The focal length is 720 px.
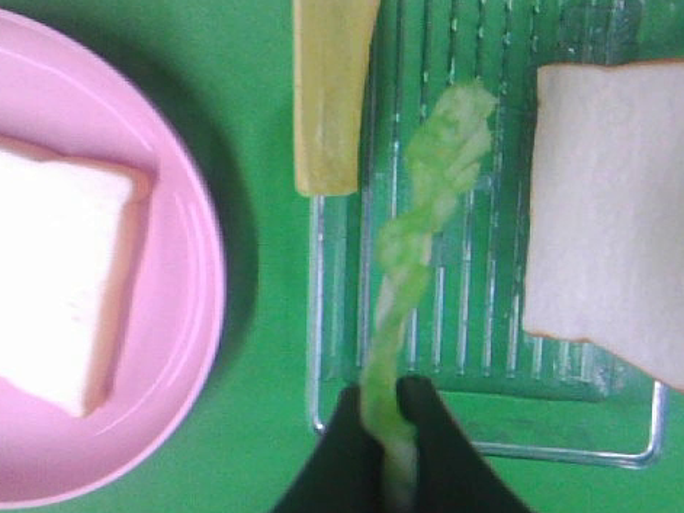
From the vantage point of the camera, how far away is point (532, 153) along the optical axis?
301 millimetres

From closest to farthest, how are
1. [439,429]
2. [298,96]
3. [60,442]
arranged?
[439,429]
[298,96]
[60,442]

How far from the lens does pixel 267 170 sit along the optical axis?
0.315 meters

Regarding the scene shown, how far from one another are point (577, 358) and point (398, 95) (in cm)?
13.8

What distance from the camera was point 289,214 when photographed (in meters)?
0.318

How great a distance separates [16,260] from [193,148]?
0.085 meters

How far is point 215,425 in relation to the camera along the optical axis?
336 millimetres

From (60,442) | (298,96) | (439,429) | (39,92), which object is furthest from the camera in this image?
(60,442)

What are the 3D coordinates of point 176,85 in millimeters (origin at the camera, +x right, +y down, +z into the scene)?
(-70, -73, 313)

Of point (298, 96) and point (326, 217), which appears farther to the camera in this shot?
point (326, 217)

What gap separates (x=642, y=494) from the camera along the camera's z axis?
0.322 meters

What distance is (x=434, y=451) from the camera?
0.304ft

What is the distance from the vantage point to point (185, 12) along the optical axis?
12.15 inches

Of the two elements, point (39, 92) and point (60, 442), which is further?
point (60, 442)

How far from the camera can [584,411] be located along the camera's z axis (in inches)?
12.54

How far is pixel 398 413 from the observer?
0.104m

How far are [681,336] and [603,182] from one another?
0.201 feet

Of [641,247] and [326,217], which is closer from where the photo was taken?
[641,247]

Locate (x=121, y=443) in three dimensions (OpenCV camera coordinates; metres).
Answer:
(-0.095, 0.081, 0.321)

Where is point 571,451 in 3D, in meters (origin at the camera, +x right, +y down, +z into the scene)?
(0.088, 0.075, 0.277)

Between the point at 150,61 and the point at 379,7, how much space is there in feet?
0.328

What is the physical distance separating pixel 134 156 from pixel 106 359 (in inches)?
3.50

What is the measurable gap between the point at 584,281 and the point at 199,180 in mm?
152
